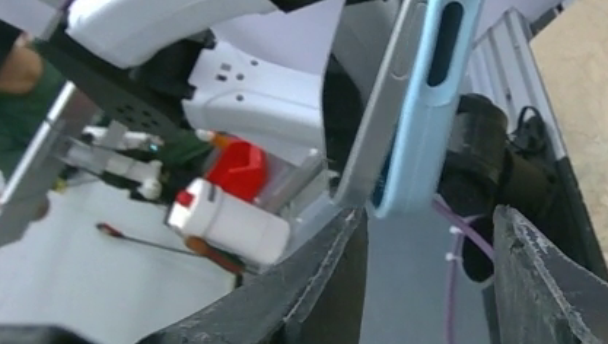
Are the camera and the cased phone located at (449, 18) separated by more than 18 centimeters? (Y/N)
N.
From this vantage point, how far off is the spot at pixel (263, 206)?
131.4 centimeters.
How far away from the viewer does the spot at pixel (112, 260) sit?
302.7 centimeters.
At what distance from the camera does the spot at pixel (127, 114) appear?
53.7 centimeters.
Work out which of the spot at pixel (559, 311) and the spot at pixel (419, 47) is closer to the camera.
The spot at pixel (559, 311).
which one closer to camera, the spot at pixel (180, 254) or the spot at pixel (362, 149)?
The spot at pixel (362, 149).
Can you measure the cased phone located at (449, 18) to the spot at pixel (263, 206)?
120.1 centimeters.
